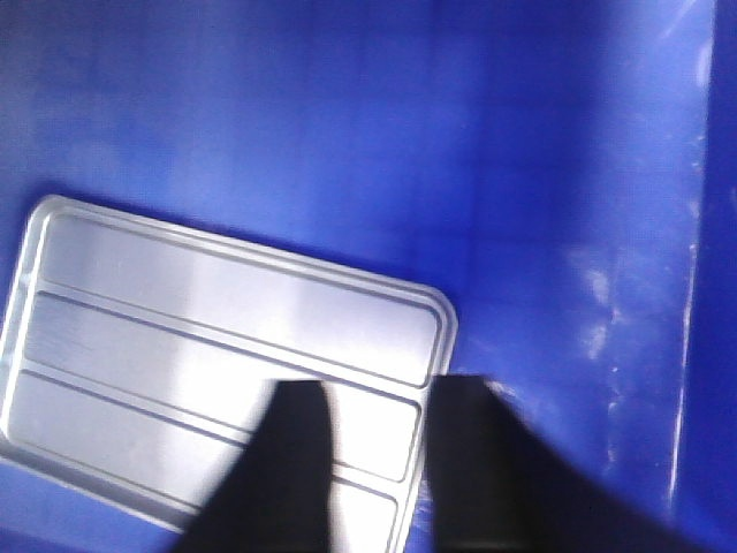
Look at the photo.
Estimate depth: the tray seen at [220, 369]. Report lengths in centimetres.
28.0
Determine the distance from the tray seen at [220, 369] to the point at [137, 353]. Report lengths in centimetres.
4.8
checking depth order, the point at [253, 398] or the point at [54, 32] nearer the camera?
point at [253, 398]
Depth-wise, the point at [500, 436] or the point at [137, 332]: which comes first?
point at [500, 436]
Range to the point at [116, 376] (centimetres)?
29.6
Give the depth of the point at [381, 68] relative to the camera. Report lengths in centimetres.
27.0
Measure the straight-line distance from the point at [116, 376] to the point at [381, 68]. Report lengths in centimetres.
20.5
